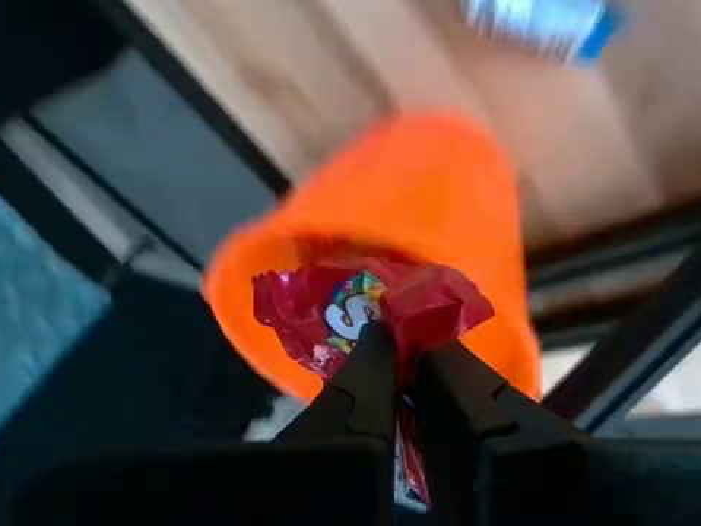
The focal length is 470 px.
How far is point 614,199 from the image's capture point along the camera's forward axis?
24.2 centimetres

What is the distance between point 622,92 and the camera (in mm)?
206

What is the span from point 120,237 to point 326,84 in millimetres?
2071

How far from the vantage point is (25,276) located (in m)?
1.873

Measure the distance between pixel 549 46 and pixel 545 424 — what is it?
17.5cm

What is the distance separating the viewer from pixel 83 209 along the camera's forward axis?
202.0cm

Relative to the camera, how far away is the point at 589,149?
0.229 m

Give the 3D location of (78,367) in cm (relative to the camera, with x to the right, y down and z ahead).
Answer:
(-106.6, 40.9, 187.8)

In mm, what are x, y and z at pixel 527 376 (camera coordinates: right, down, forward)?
(68, 44, 180)

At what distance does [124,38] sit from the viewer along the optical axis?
279mm

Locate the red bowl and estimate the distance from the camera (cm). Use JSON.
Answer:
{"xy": [473, 192], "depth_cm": 20.0}

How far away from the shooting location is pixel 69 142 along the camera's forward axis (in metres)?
1.734

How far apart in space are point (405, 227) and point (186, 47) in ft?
0.620

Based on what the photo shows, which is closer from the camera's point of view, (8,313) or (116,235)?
(8,313)

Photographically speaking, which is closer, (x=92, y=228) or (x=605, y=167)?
(x=605, y=167)

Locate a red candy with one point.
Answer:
(433, 306)

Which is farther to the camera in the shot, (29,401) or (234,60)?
(29,401)

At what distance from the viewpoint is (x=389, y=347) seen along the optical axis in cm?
9.1

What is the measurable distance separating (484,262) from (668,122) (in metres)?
0.120
